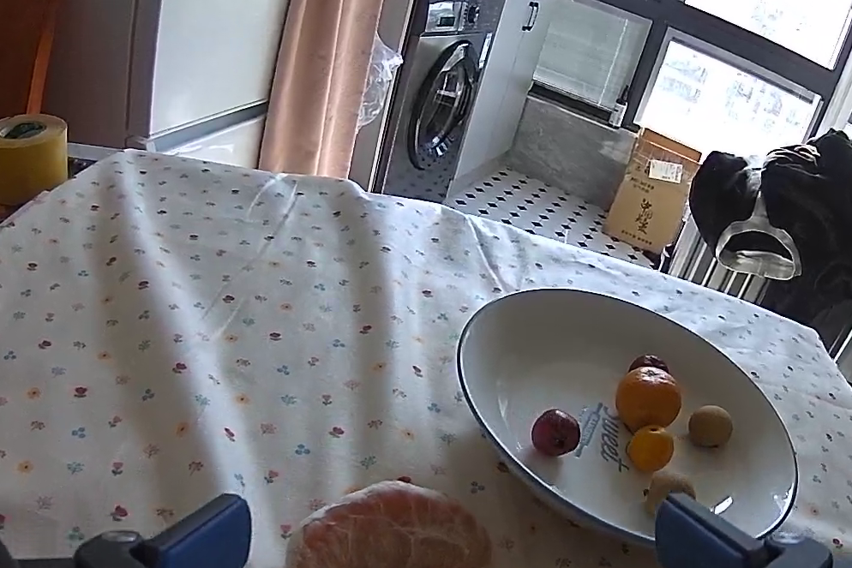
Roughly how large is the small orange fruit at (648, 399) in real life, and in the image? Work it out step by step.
True size ~ 3.9 cm
Endpoints: (615, 399), (681, 399)
Size in the image = 681 - 615 = 66 px
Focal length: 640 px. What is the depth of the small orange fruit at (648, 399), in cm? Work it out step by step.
Distance from the camera = focal length * true size / size in the image = 640 * 3.9 / 66 = 37.8 cm
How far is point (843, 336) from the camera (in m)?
1.230
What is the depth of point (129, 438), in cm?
27.1
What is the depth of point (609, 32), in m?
2.575
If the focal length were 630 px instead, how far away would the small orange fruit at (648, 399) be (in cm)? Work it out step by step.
Distance from the camera = focal length * true size / size in the image = 630 * 3.9 / 66 = 37.2 cm
